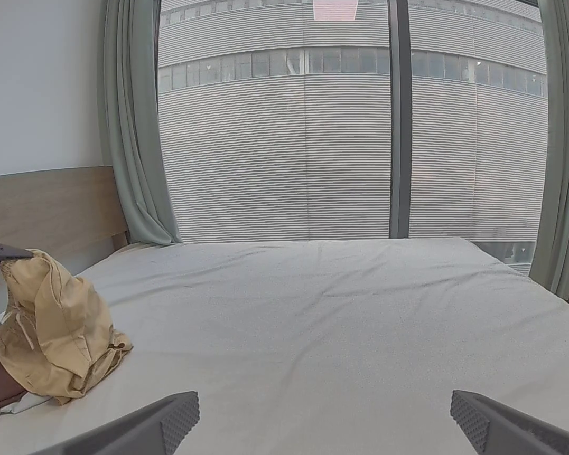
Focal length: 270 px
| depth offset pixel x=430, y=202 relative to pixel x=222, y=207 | -0.7 feet. |
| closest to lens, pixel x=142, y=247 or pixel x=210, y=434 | Pixel x=210, y=434. |
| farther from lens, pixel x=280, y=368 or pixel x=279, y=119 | Pixel x=279, y=119. |
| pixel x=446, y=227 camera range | 4.6 feet. |
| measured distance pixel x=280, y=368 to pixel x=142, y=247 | 4.2 feet. |
